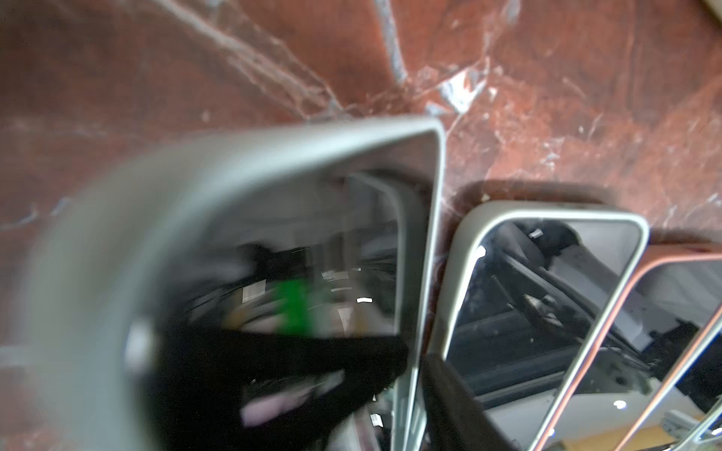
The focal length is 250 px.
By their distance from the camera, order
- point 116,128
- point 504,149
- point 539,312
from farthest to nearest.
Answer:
1. point 539,312
2. point 504,149
3. point 116,128

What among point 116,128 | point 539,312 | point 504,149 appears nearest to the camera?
point 116,128

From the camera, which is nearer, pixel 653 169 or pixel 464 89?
pixel 464 89

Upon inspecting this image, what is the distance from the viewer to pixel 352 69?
0.062 m

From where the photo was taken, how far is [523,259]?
0.087 metres

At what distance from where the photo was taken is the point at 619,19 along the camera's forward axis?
0.228ft

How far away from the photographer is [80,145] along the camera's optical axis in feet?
0.187

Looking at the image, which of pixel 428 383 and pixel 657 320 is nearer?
pixel 428 383

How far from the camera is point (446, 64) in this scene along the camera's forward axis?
6.6 cm

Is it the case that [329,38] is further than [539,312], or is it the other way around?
[539,312]

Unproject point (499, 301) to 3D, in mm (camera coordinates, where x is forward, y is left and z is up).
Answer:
(92, -50, -26)

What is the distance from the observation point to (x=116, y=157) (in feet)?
0.194

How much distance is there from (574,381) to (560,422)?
4.2cm

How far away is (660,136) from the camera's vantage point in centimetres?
8.8

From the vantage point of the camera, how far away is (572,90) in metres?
0.075

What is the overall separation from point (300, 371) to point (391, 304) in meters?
0.038

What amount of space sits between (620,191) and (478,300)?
67mm

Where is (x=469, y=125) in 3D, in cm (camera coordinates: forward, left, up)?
(7.3, -3.1, 2.7)

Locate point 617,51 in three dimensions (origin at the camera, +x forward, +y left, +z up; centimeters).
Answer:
(7.3, -7.4, 4.7)

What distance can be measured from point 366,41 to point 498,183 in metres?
0.057

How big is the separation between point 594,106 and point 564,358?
10.0 centimetres

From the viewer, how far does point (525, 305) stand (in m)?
0.096
